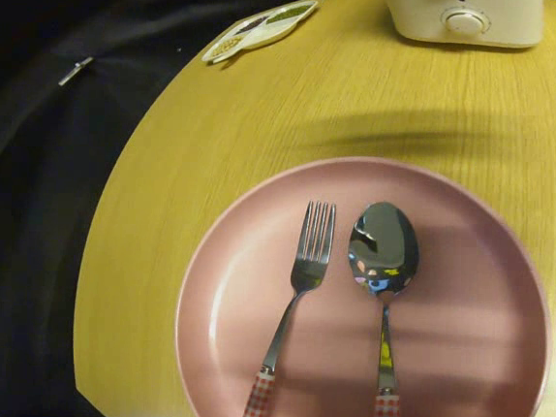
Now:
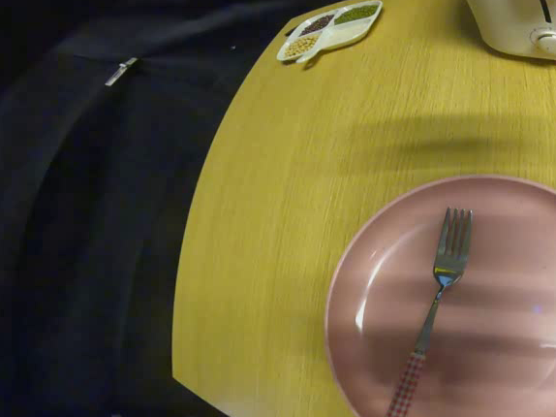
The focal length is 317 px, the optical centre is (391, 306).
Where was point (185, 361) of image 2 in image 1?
[84, 372]
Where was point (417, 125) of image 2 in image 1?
[304, 116]
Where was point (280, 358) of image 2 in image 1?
[154, 370]
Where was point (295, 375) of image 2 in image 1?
[168, 390]
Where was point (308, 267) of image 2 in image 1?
[179, 271]
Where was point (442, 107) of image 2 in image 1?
[333, 96]
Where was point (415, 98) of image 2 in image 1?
[309, 90]
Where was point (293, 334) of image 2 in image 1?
[164, 344]
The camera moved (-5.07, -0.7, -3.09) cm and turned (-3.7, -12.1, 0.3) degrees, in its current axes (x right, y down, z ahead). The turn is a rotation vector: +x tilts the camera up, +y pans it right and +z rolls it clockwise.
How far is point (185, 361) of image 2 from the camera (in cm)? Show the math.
In image 1: (84, 372)
Lens distortion: too large to triangulate
Depth ≈ 36.9 cm
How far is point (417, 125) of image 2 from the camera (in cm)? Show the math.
In image 1: (304, 116)
Lens distortion: too large to triangulate
Depth ≈ 23.4 cm
